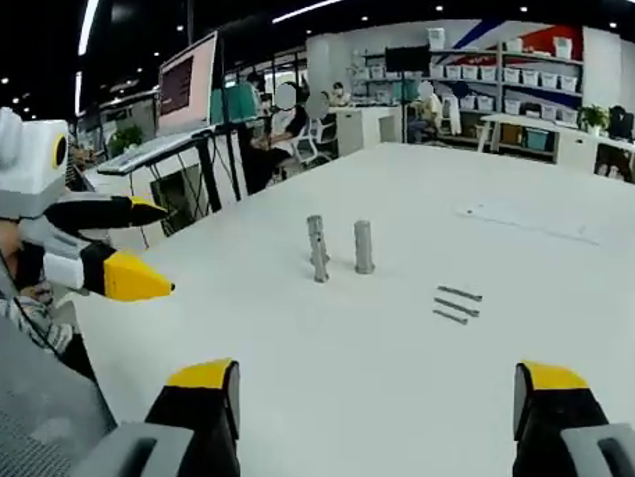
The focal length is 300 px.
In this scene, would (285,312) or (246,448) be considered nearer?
(246,448)

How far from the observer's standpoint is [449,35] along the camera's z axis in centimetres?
418.9

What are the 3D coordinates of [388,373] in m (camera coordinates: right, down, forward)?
(0.058, 0.116, 0.229)

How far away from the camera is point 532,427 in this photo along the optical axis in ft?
0.24

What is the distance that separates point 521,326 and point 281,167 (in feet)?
8.11

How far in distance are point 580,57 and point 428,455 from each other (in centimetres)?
581.0

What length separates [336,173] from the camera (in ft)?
2.58

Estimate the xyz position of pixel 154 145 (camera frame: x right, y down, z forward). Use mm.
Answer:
(-400, -218, 608)

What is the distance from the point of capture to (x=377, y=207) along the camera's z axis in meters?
0.55

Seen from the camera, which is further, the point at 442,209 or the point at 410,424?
the point at 442,209

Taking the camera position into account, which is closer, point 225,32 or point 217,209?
point 217,209

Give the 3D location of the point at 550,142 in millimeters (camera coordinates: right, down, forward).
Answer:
(3460, -1480, 3235)

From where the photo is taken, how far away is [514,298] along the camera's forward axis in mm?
277

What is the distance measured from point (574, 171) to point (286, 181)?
0.95 meters

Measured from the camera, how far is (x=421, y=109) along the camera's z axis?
3937 millimetres

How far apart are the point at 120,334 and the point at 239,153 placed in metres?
2.12

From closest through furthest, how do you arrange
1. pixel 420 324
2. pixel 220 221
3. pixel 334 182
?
pixel 420 324 < pixel 220 221 < pixel 334 182

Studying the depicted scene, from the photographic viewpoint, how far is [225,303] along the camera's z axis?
0.34m

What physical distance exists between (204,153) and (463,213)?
0.73 meters

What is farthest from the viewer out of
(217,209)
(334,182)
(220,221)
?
(217,209)

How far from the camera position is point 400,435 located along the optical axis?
6.84 inches

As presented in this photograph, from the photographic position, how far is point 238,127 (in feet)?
5.80

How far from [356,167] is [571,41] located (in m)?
5.44
